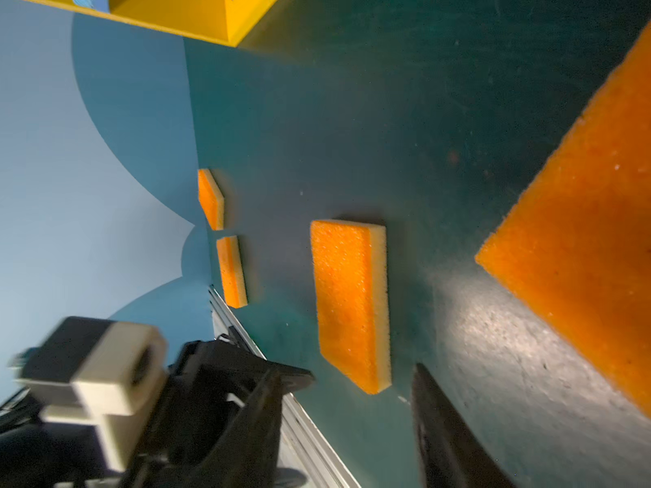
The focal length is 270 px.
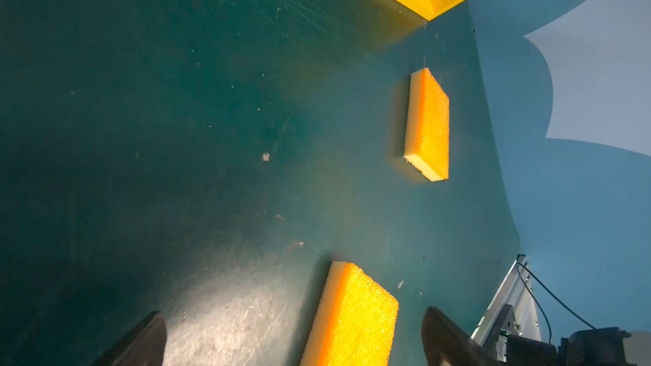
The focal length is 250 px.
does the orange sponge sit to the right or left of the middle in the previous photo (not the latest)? right
